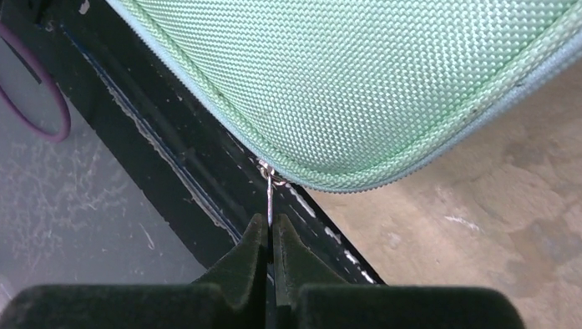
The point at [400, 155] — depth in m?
0.108 meters, roughly.

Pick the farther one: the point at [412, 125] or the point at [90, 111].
It's the point at [90, 111].

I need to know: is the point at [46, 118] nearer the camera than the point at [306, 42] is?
No.

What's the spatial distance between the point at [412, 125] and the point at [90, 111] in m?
Somewhere around 0.278 meters.

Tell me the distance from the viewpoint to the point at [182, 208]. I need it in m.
About 0.275 meters from the camera.

